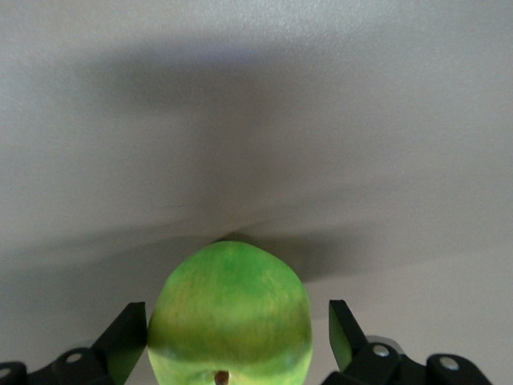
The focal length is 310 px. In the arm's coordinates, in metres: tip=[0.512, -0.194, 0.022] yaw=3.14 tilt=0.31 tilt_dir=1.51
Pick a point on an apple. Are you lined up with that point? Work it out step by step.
Apple: pixel (230, 324)
Where the gripper would land: (238, 306)
Error right in the picture ≈ 0.000 m
Error up in the picture ≈ 0.020 m (measured in the arm's xy plane; from this camera angle, the point appears below the landing spot)
Picture right, in the arm's axes = (cos(yaw), sin(yaw)) = (cos(3.14), sin(3.14)) = (-1.000, 0.002)
Picture up, in the arm's axes = (-sin(yaw), cos(yaw)) = (-0.002, -1.000)
Move = error right · picture right + error up · picture up = 0.000 · (-1.000, 0.002) + 0.020 · (-0.002, -1.000) = (0.000, -0.020) m
New position = tip + move = (0.512, -0.194) + (0.000, -0.020) = (0.512, -0.214) m
Distance to move = √(0.000² + (-0.020)²) = 0.02000 m
Lined up (within 0.02 m)? 0.02000 ≥ 0.02, so no
